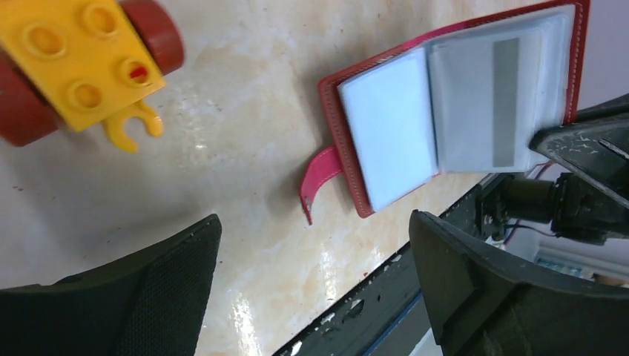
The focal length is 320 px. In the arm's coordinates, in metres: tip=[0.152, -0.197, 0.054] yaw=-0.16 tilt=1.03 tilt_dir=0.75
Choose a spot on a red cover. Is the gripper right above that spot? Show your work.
Red cover: at (328, 93)
Where the gripper would land: (261, 205)
Error right in the picture ≈ 0.035 m
Error up in the picture ≈ 0.063 m
Picture right, in the arm's axes = (cos(yaw), sin(yaw)) = (cos(-0.16), sin(-0.16)) = (0.987, -0.159)
Picture up, in the arm's axes = (-sin(yaw), cos(yaw)) = (0.159, 0.987)
Move = error right · picture right + error up · picture up = 0.035 · (0.987, -0.159) + 0.063 · (0.159, 0.987) = (0.045, 0.057) m
Goal = tip + move = (0.152, -0.197) + (0.045, 0.057) = (0.197, -0.140) m
Distance to move = √(0.045² + 0.057²) = 0.073 m
Lined up (within 0.02 m)? 0.073 ≥ 0.02, so no
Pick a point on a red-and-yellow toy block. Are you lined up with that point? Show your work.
Red-and-yellow toy block: at (70, 41)
Where the gripper would land: (261, 205)
Error right in the picture ≈ -0.086 m
Error up in the picture ≈ 0.064 m
Picture right, in the arm's axes = (cos(yaw), sin(yaw)) = (cos(-0.16), sin(-0.16)) = (0.987, -0.159)
Picture up, in the arm's axes = (-sin(yaw), cos(yaw)) = (0.159, 0.987)
Move = error right · picture right + error up · picture up = -0.086 · (0.987, -0.159) + 0.064 · (0.159, 0.987) = (-0.075, 0.077) m
Goal = tip + move = (0.152, -0.197) + (-0.075, 0.077) = (0.077, -0.120) m
Distance to move = √((-0.075)² + 0.077²) = 0.107 m
Lined up (within 0.02 m)? 0.107 ≥ 0.02, so no
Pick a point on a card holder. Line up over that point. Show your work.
Card holder: at (438, 107)
Where the gripper would land: (261, 205)
Error right in the picture ≈ 0.106 m
Error up in the picture ≈ 0.058 m
Picture right, in the arm's axes = (cos(yaw), sin(yaw)) = (cos(-0.16), sin(-0.16)) = (0.987, -0.159)
Picture up, in the arm's axes = (-sin(yaw), cos(yaw)) = (0.159, 0.987)
Move = error right · picture right + error up · picture up = 0.106 · (0.987, -0.159) + 0.058 · (0.159, 0.987) = (0.114, 0.040) m
Goal = tip + move = (0.152, -0.197) + (0.114, 0.040) = (0.266, -0.157) m
Distance to move = √(0.114² + 0.040²) = 0.121 m
Lined up before the move (within 0.02 m)? 0.121 ≥ 0.02, so no
